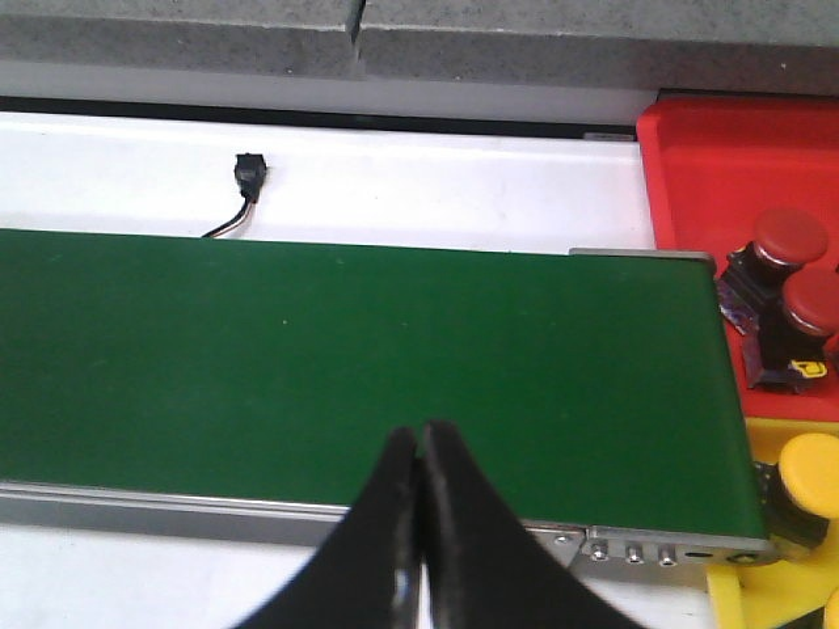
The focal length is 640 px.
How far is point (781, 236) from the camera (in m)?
0.35
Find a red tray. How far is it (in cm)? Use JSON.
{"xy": [726, 160], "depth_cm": 48.9}
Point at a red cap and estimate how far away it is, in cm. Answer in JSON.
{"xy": [788, 235], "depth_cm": 35.0}
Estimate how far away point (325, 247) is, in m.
0.37
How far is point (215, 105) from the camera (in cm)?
53.2
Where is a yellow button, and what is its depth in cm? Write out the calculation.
Position in the image: (808, 464)
Endpoints: (808, 434), (808, 510)
Size in the image = 510 − 434 = 76 px
Physical size ≈ 3.3 cm
Distance = focal length × physical size / size in the image = 640 × 3.3 / 76 = 27.8 cm
